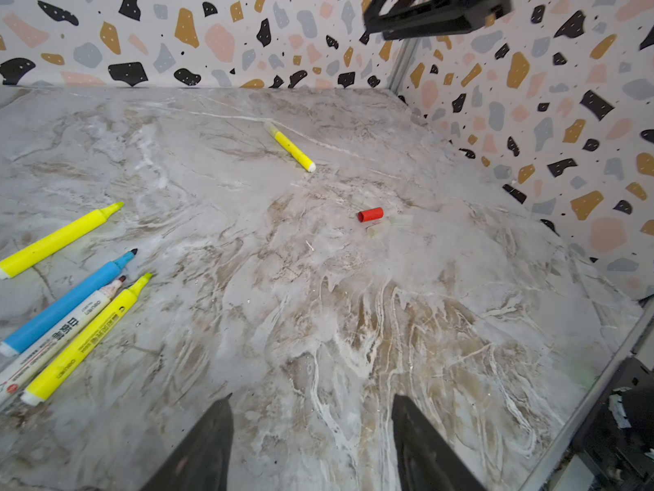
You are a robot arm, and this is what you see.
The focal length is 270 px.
<question>how far the blue pen at [63, 306] from the spot at pixel [194, 235]
A. 13 cm B. 21 cm</question>
<answer>A</answer>
<question>Compute the depth of the red cap at [370, 214] in camera coordinates.
A. 42 cm B. 8 cm C. 13 cm D. 24 cm</question>
<answer>A</answer>
<question>how far apart the red cap at [370, 214] and the white pen at [48, 346]
A. 25 cm B. 38 cm C. 17 cm</question>
<answer>B</answer>
